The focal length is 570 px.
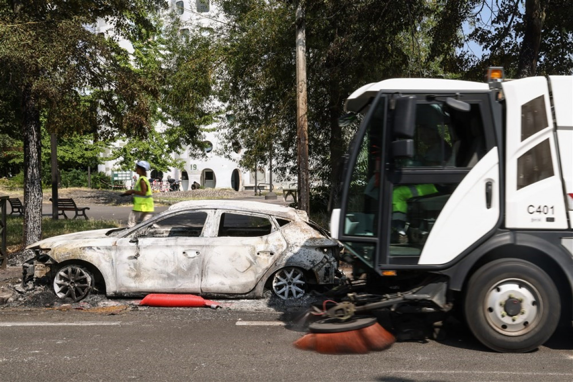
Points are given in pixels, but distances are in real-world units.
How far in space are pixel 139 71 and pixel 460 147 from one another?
21742mm

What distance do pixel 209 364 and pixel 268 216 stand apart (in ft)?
10.5

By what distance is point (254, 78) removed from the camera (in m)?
15.7

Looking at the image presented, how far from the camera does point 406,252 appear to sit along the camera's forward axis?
18.5 feet

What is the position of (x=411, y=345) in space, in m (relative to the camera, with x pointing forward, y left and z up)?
(5.90, -1.29, -1.59)

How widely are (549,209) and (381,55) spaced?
9242 mm

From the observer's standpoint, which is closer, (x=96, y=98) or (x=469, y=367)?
(x=469, y=367)

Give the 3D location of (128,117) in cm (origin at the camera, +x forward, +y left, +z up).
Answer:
(1193, 331, 154)

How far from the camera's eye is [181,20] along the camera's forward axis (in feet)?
63.1

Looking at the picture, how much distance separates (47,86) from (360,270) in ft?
23.8

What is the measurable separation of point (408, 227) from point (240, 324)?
8.15ft

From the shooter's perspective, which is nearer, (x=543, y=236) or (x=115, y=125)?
(x=543, y=236)

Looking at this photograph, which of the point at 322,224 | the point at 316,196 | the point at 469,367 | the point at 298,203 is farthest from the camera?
the point at 316,196

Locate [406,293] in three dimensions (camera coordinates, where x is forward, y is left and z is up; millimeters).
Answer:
(5691, -1193, -1024)

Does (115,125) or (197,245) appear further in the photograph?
(115,125)

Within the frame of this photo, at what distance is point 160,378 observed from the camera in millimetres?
4902

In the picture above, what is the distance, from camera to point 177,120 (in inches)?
1177

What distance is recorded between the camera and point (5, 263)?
1047 centimetres

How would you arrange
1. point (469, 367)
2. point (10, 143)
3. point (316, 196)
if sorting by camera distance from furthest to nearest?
1. point (10, 143)
2. point (316, 196)
3. point (469, 367)

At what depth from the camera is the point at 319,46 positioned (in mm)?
15523

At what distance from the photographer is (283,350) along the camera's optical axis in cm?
573

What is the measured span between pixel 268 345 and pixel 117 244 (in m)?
2.99

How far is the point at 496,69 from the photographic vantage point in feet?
18.8
